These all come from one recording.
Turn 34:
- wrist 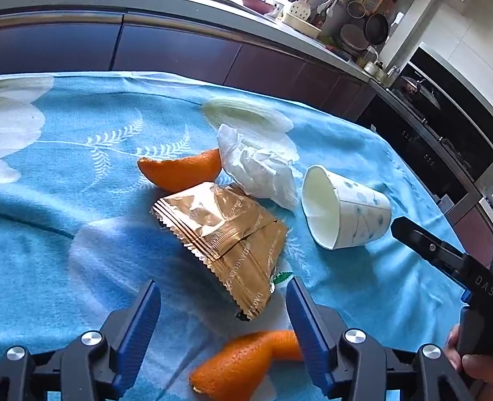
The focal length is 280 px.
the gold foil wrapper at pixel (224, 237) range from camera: 15.2 cm
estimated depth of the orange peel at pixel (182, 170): 18.1 cm
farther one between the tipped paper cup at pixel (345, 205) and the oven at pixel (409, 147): the oven
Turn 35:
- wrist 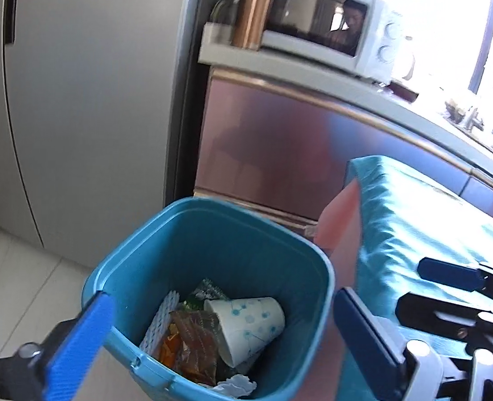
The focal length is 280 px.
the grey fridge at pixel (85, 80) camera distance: 47.2 cm
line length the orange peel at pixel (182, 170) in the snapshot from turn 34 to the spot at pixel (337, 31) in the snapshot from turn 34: 197.6 cm
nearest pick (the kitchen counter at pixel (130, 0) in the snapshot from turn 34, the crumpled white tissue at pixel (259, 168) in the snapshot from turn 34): the crumpled white tissue
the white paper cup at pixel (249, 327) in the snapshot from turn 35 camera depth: 27.4 cm
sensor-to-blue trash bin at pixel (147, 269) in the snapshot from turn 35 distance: 27.4 cm
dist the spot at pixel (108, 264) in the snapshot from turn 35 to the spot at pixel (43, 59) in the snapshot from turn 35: 56.5 cm
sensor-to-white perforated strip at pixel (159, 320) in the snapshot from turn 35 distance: 31.0 cm
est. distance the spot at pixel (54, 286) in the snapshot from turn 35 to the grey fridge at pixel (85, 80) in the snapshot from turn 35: 74.5 cm
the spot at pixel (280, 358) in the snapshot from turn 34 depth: 13.6 cm
